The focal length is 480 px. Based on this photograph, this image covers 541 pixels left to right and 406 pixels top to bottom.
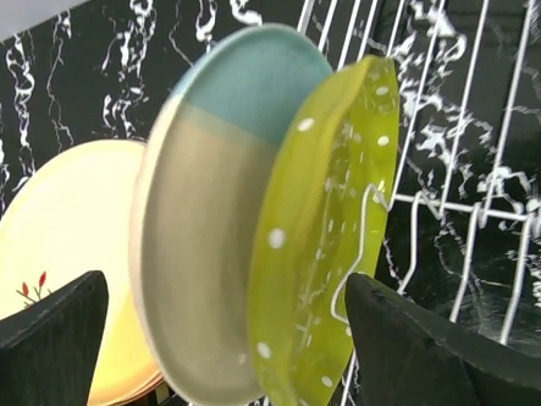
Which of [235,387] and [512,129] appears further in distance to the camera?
[512,129]

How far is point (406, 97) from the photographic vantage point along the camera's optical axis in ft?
1.26

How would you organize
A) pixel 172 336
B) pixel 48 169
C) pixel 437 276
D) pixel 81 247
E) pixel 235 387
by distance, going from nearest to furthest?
pixel 172 336 < pixel 235 387 < pixel 437 276 < pixel 81 247 < pixel 48 169

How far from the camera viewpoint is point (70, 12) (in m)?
0.52

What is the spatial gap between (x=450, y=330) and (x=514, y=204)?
0.907ft

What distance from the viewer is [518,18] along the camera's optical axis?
1.239 feet

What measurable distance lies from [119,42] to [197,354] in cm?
37.3

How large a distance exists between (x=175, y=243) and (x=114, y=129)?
29.0 cm

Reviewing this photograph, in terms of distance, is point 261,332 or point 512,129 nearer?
point 261,332

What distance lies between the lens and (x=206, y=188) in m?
0.22

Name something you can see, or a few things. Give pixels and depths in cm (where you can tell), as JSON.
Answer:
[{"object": "yellow-green dotted plate", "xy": [326, 234]}, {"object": "peach plate", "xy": [64, 234], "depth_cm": 37.3}, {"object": "cream-blue plate", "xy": [198, 246], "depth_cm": 22.1}]

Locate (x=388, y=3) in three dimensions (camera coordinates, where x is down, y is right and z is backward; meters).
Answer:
(-0.166, 0.098, -0.412)

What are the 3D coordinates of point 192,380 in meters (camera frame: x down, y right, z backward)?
(0.086, -0.038, -0.225)

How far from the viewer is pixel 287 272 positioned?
0.583ft

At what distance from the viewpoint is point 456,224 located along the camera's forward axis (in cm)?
34.9

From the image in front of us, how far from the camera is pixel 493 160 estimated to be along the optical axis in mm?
354

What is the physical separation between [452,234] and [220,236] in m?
0.19

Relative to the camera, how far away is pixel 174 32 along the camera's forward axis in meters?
0.47
